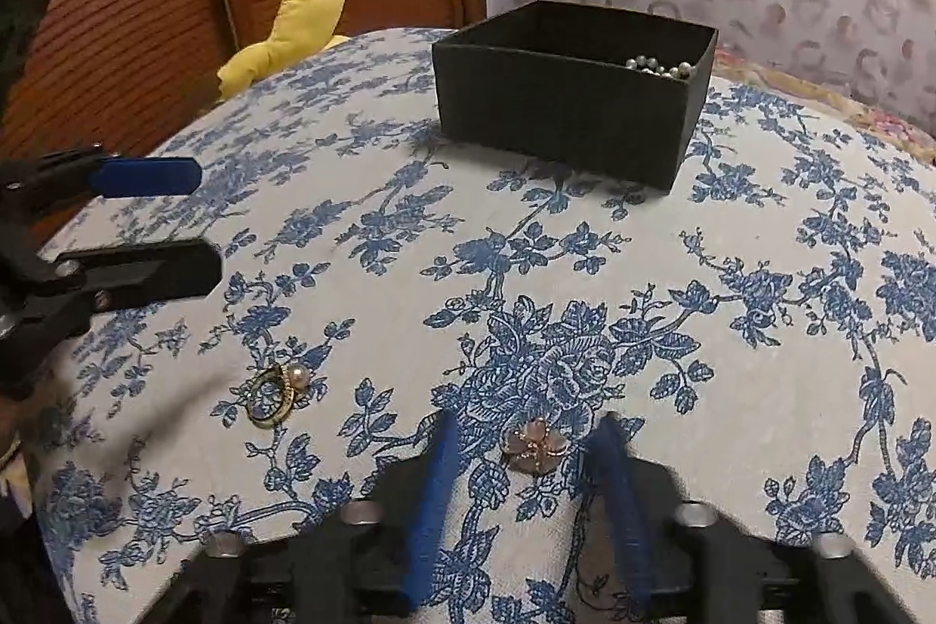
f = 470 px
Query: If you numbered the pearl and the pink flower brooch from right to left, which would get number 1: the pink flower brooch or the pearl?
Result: the pink flower brooch
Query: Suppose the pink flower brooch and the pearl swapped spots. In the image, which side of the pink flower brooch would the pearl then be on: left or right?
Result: right
